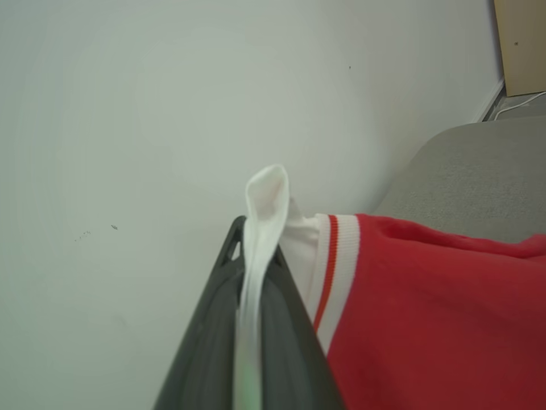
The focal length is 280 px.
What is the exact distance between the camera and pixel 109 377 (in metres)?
0.367

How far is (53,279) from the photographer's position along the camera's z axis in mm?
328

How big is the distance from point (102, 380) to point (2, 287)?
0.627 feet

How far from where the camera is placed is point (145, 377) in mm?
400

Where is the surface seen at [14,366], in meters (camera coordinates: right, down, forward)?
(-0.329, 0.206, 0.294)

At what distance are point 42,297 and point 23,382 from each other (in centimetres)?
11.2

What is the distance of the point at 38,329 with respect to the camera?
1.032 feet

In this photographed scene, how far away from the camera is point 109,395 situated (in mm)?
366

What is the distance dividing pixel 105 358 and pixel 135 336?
1.94 inches

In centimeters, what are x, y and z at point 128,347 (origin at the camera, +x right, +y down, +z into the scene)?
(-22.0, 21.7, 38.4)

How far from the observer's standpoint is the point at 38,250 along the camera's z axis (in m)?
0.316

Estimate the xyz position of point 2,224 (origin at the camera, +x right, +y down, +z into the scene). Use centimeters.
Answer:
(-32.9, 2.2, 29.1)

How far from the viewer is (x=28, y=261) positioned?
310 mm

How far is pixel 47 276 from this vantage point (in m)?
0.324

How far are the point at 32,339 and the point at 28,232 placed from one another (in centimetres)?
14.2

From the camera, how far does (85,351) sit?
348 millimetres
